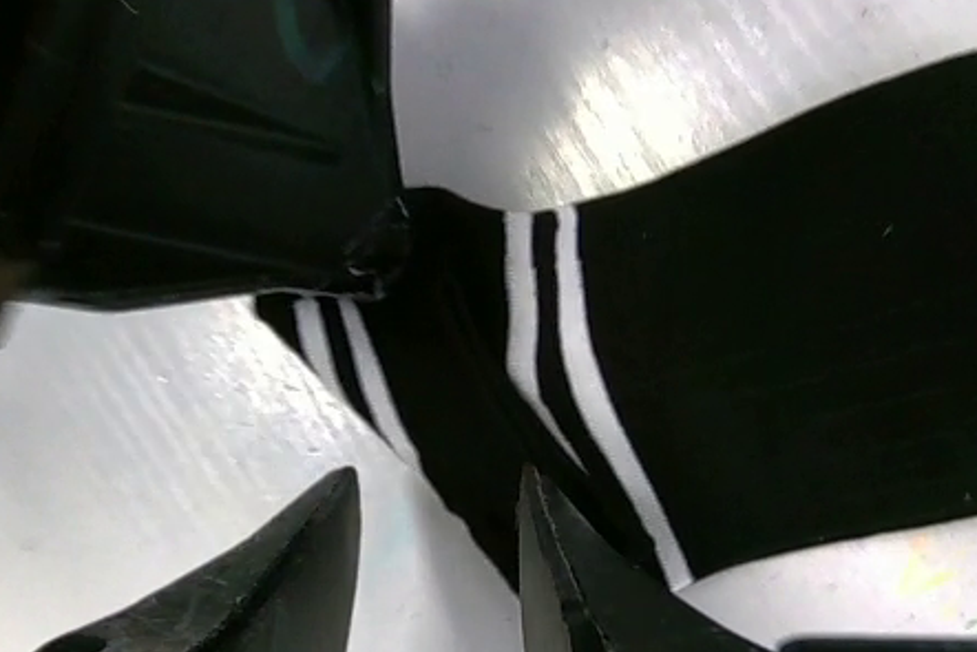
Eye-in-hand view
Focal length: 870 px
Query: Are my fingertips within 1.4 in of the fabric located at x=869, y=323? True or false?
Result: false
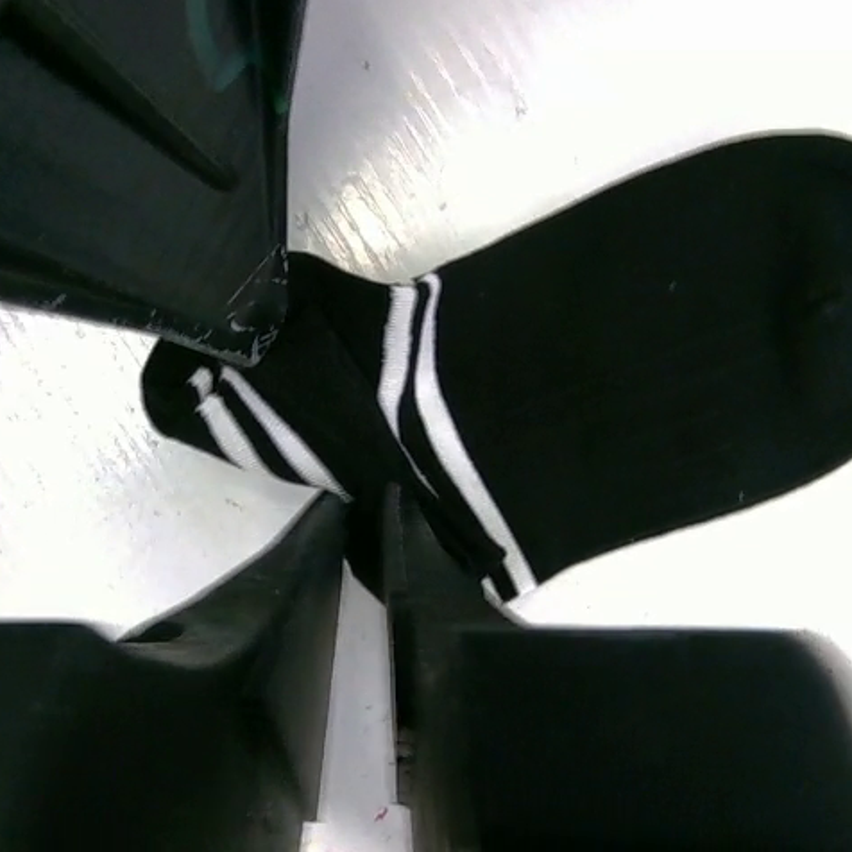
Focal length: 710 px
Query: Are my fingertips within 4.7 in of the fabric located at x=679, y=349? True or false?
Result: true
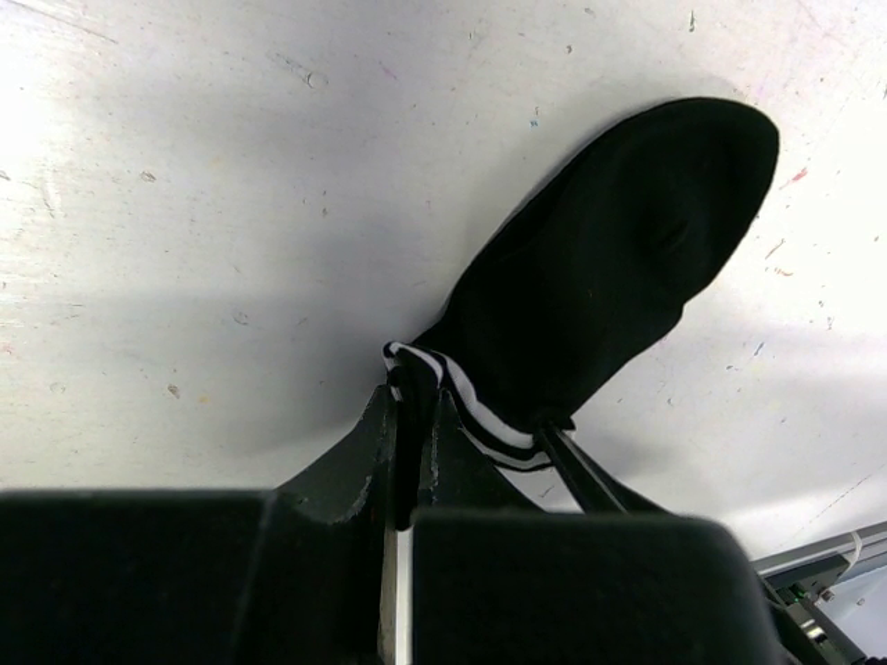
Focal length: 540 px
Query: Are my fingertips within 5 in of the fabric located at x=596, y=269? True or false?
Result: true
